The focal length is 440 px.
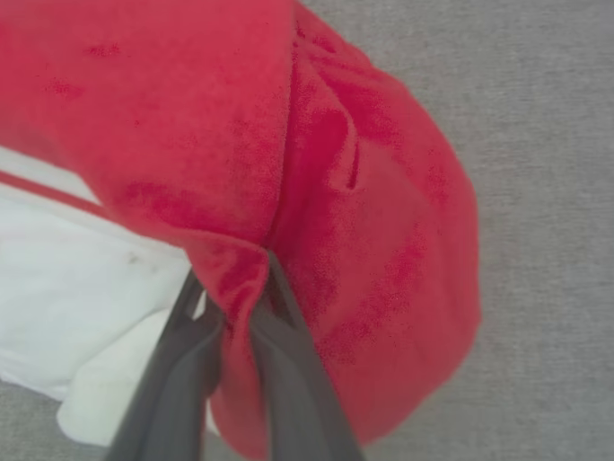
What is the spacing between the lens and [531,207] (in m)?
0.17

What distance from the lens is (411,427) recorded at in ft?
0.52

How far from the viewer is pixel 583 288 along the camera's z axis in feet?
0.55

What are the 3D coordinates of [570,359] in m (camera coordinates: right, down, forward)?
(0.092, 0.045, 0.163)

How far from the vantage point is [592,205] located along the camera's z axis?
17.4 cm

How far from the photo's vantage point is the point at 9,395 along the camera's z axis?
161 mm

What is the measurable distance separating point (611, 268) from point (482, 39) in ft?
0.34

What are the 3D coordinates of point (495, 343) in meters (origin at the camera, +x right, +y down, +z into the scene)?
(0.066, 0.040, 0.164)

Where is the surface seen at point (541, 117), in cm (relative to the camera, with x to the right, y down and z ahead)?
(9.1, -4.4, 18.2)

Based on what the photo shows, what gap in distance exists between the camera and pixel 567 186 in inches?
6.92

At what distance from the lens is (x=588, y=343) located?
164mm

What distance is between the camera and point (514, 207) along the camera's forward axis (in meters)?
0.17

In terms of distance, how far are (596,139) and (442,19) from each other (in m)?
0.08

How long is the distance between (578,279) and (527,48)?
9.5 centimetres

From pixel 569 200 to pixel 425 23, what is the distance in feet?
0.30

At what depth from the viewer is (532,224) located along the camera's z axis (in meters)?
0.17
